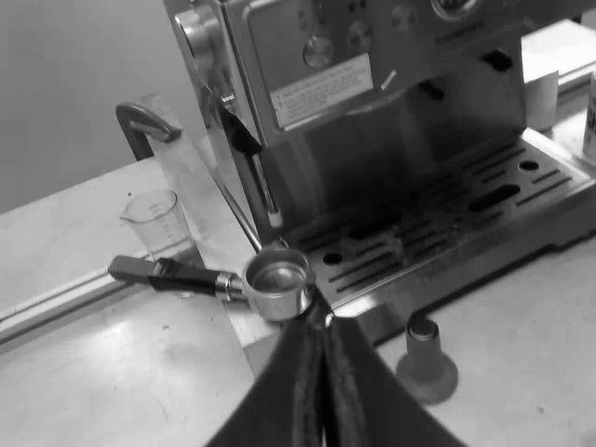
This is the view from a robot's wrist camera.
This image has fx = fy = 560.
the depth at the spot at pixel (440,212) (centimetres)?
around 54.3 centimeters

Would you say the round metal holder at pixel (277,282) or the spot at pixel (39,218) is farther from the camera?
the spot at pixel (39,218)

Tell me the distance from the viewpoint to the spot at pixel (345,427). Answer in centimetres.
around 7.8 centimeters

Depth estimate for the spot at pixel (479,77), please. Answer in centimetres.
around 55.4 centimeters

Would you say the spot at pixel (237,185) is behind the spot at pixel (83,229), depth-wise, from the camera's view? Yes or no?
no

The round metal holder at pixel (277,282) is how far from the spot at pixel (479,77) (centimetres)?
around 28.1 centimeters

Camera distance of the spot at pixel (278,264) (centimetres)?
around 50.2 centimeters

